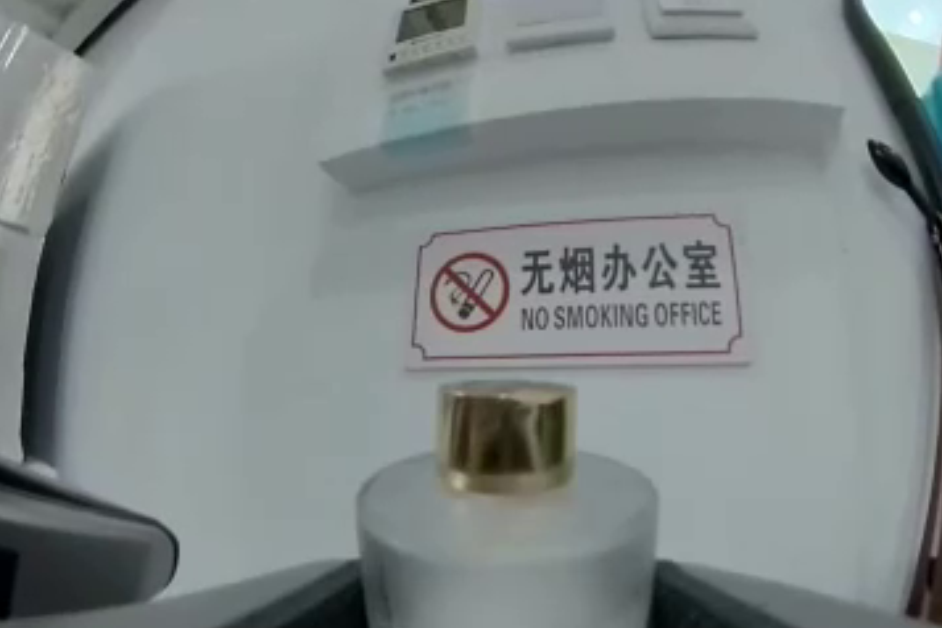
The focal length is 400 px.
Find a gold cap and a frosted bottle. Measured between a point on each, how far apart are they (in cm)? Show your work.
Gold cap: at (507, 439), depth ≈ 7.0 cm
Frosted bottle: at (507, 592), depth ≈ 5.5 cm
Offset across the image ≈ 2.1 cm
Depth offset = 7.0 − 5.5 = 1.5 cm
Distance = √(offset across the image² + depth offset²) = √(2.1² + 1.5²) = 2.6 cm
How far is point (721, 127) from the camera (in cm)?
25.2
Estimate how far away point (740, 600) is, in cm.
6.2
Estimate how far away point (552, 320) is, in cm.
28.6
